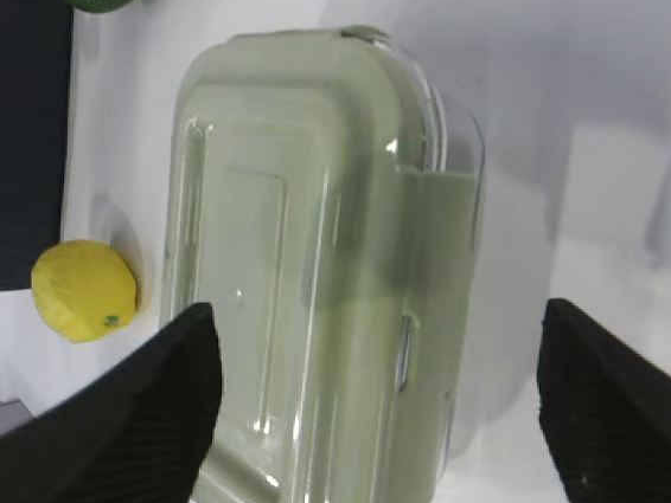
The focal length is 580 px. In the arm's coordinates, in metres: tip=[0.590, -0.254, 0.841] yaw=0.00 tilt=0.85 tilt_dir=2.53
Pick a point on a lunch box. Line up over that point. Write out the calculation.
Lunch box: at (314, 275)
Going straight down, the gripper lands at: (438, 327)
Offset right in the picture ≈ -0.023 m
Offset up in the picture ≈ 0.013 m
Picture right, in the arm's axes = (cos(yaw), sin(yaw)) = (cos(0.00), sin(0.00)) = (1.000, 0.000)
Picture up, in the arm's axes = (-sin(yaw), cos(yaw)) = (0.000, 1.000)
Move = offset right × picture right + offset up × picture up = -0.023 × (1.000, 0.000) + 0.013 × (0.000, 1.000) = (-0.023, 0.013) m
Goal = tip + move = (0.590, -0.254) + (-0.023, 0.013) = (0.567, -0.241) m
Distance to move = √((-0.023)² + 0.013²) = 0.026 m
Lined up before moving (within 0.02 m)? 0.026 ≥ 0.02, so no
